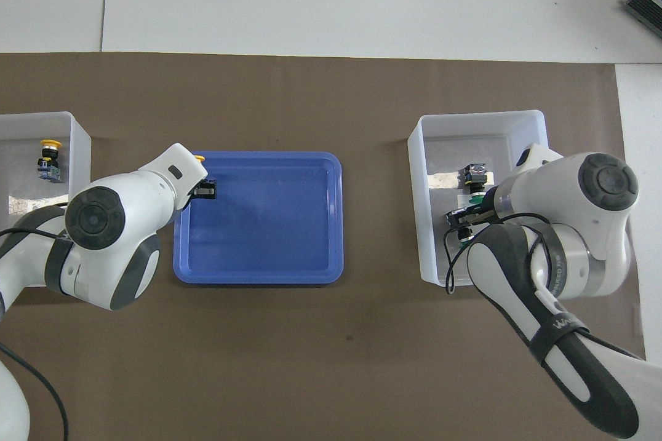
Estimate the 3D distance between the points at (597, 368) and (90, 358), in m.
0.80
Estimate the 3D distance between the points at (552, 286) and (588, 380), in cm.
12.8
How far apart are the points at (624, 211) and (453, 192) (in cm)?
41.9
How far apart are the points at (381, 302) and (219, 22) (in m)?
0.70
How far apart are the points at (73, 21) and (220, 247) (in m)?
0.61
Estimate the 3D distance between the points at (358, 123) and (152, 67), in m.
0.47
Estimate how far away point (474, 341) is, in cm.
85.0
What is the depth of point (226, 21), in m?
0.94
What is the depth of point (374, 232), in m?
0.88
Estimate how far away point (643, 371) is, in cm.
38.7
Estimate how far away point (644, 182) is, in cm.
89.7
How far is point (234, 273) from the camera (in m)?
0.85
